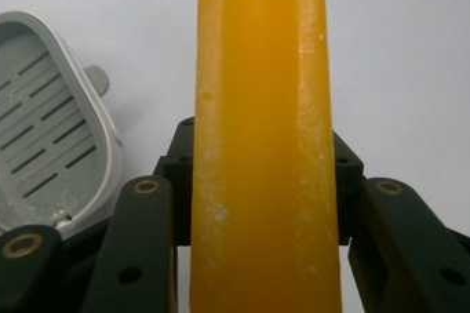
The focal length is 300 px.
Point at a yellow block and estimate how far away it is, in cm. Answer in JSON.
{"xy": [265, 255], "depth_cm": 7.0}
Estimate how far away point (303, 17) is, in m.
0.08
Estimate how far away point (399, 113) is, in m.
0.23
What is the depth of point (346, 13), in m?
0.25
